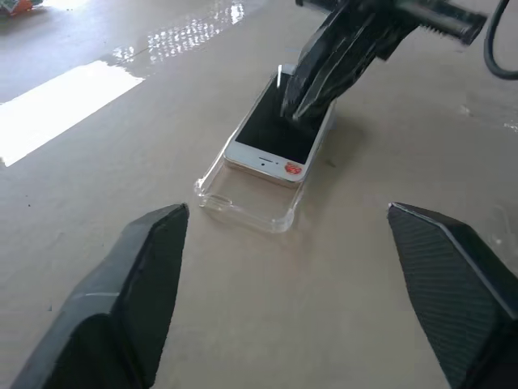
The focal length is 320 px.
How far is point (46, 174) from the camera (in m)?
0.189
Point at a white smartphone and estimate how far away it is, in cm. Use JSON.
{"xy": [267, 147], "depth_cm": 21.3}
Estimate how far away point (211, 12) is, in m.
0.353
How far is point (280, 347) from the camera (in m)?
0.134
